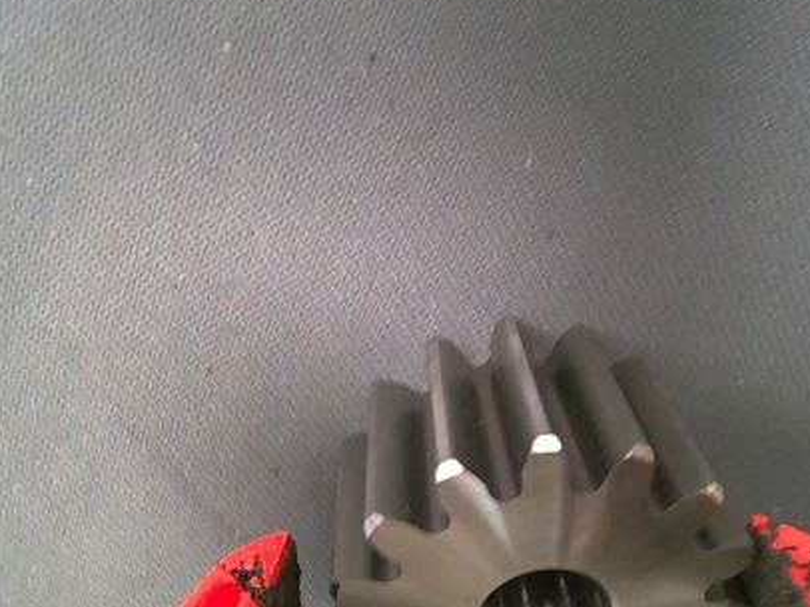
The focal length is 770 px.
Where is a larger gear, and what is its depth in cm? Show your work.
Pixel: (553, 548)
Edge pixels: (337, 521), (748, 560)
Apparent size = sqrt((748 - 337)**2 + (560 - 521)**2) = 413 px
True size ~ 4.6 cm
Depth = focal length * true size / apparent size = 770 * 4.6 / 413 = 8.6 cm
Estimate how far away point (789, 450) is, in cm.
11.6
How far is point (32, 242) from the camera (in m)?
0.092
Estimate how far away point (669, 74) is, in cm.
8.9
